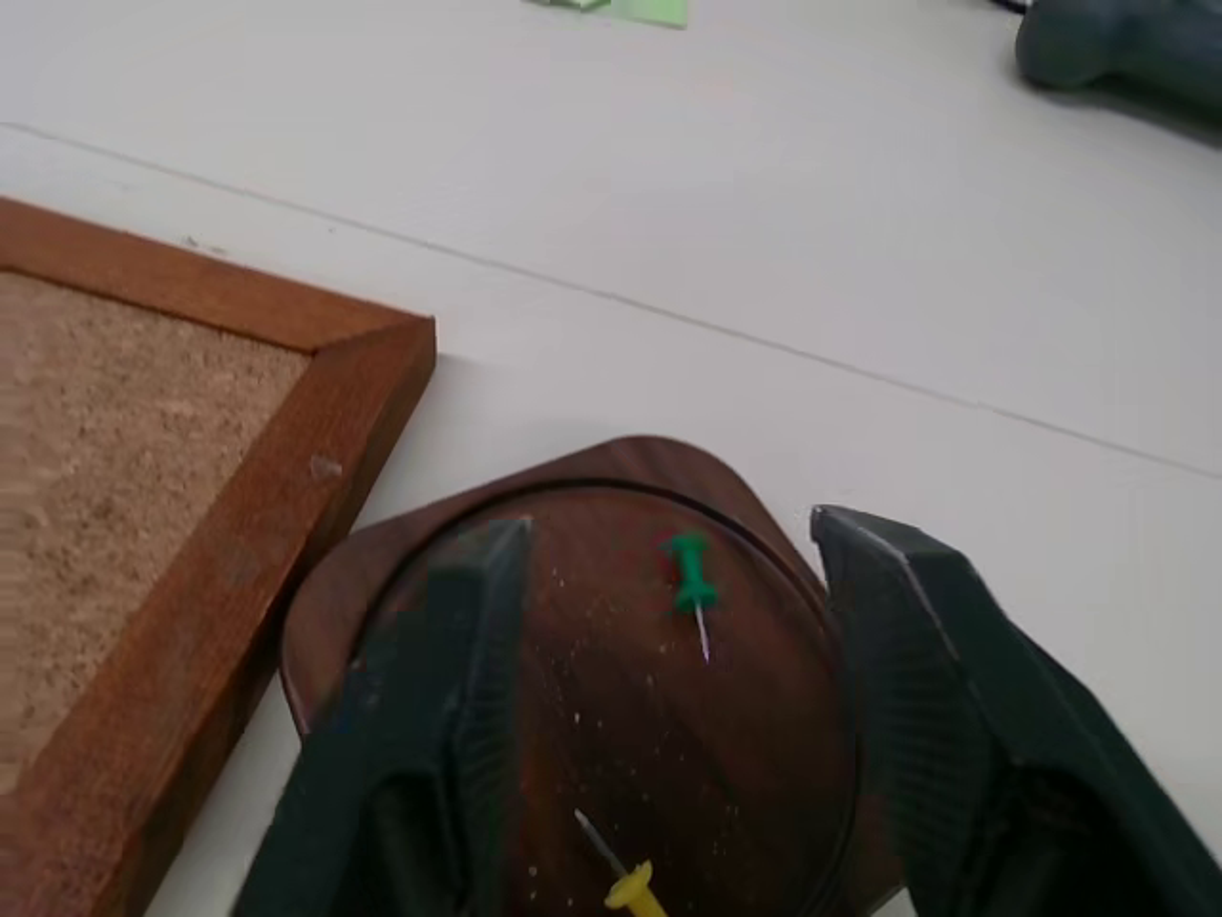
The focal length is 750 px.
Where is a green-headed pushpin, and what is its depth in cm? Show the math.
Pixel: (697, 593)
Endpoints: (686, 533), (703, 654)
Span in pixels = sqrt((703 - 686)^2 + (654 - 533)^2) = 122 px
Physical span ≈ 2.4 cm
Depth = focal length * physical span / span in pixels = 750 * 2.4 / 122 = 14.8 cm
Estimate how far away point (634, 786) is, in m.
0.120
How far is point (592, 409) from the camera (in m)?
0.176
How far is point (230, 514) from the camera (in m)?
0.131
